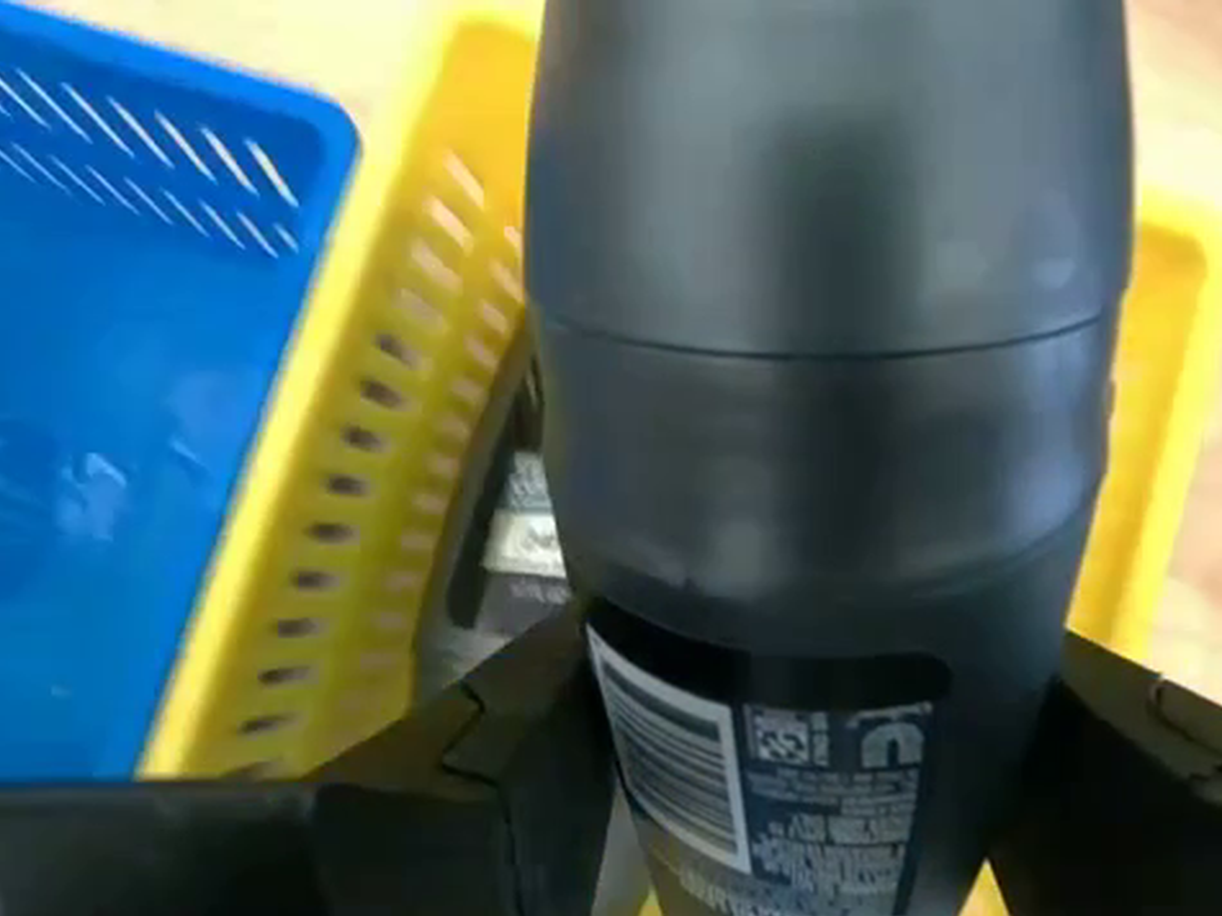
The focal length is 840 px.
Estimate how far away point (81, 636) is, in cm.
15.7
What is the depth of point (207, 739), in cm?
10.3
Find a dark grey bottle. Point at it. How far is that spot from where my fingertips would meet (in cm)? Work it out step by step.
Where the fingertips would meet: at (779, 615), depth: about 10.9 cm
Dark grey bottle: at (819, 335), depth: about 5.1 cm
Forward = object depth - fingertip depth = 5.1 - 10.9 = -5.8 cm
Right of the fingertips: about -0.3 cm
Down from the fingertips: about -2.7 cm
Straight-line distance = sqrt(forward^2 + right^2 + down^2) = sqrt((-5.8)^2 + (-0.3)^2 + (-2.7)^2) = 6.4 cm
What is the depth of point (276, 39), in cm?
17.2
